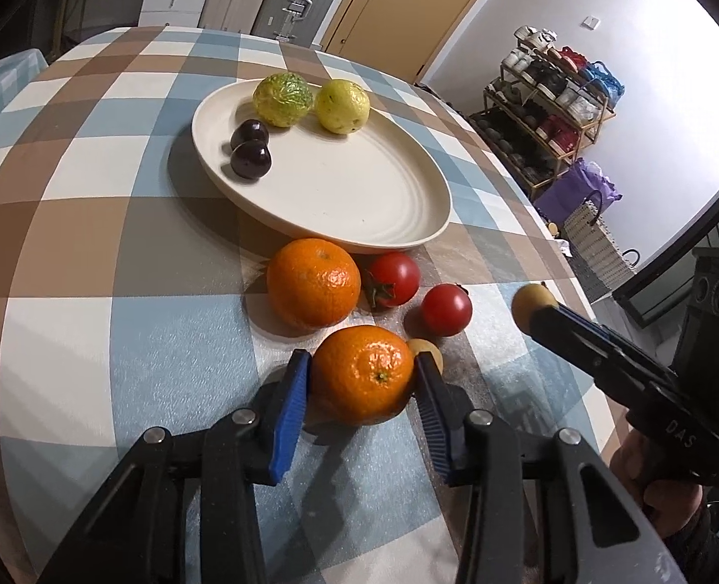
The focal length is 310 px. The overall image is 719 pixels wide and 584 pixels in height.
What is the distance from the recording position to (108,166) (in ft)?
0.476

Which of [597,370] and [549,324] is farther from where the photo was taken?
[549,324]

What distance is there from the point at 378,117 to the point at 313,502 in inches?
12.90

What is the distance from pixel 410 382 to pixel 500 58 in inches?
109.83

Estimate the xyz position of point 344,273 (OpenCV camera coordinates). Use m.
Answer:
(-0.007, -0.009, 0.141)

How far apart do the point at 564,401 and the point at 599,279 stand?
115.6 cm

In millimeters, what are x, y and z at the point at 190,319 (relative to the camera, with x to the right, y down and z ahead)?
(-81, 14, 131)

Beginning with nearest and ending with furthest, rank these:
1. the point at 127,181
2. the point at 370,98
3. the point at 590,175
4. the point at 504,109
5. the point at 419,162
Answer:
the point at 127,181 → the point at 419,162 → the point at 370,98 → the point at 590,175 → the point at 504,109

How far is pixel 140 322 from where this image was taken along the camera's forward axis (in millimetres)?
118

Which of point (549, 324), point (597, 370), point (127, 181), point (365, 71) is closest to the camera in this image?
point (597, 370)

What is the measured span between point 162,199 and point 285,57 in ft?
1.189

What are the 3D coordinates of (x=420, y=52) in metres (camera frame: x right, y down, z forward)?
(0.572, -2.227, 2.199)

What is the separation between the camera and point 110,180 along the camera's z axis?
0.142 metres

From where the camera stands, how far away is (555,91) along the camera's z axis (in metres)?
1.196

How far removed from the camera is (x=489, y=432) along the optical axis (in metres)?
0.064

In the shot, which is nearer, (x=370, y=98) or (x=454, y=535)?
(x=454, y=535)

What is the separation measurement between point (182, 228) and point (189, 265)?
0.027m

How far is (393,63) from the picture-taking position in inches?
88.64

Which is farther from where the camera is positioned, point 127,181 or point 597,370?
point 127,181

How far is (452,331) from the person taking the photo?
18.0cm

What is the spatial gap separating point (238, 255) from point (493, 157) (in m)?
0.529

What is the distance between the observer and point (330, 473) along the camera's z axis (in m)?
0.123

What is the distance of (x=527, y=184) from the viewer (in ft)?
5.026
